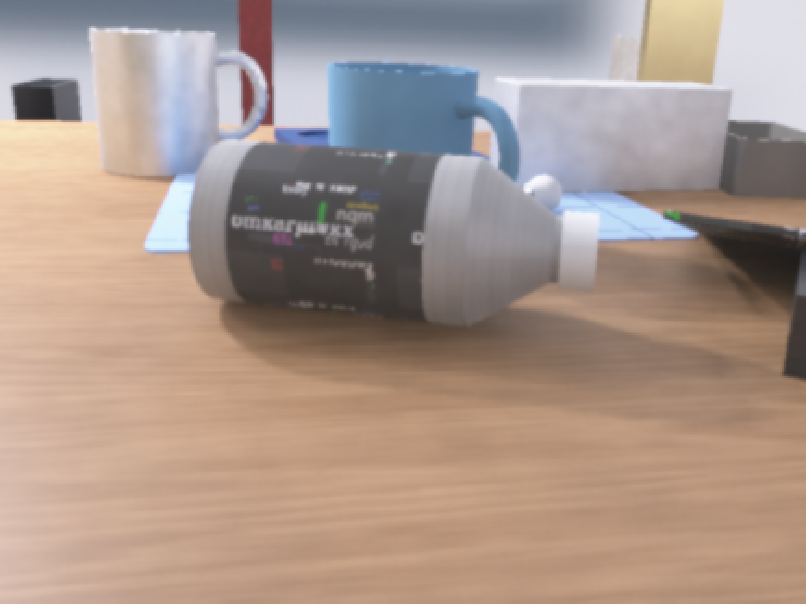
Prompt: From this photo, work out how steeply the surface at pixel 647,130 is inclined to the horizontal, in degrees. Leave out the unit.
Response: 90

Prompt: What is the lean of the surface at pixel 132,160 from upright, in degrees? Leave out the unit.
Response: 0

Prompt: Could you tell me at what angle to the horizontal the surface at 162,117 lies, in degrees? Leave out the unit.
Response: 90

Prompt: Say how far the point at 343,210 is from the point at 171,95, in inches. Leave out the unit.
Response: 12

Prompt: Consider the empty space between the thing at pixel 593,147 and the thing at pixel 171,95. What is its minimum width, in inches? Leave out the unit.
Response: 7

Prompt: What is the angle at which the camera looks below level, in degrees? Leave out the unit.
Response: 21

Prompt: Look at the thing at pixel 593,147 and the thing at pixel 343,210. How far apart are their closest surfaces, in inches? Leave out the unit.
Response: 8

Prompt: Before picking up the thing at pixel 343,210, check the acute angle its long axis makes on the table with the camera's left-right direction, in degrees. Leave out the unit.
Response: 13

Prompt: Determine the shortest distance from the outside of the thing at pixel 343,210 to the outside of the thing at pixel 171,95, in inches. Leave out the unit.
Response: 9

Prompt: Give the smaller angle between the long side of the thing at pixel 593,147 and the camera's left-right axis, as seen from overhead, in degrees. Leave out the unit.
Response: 12

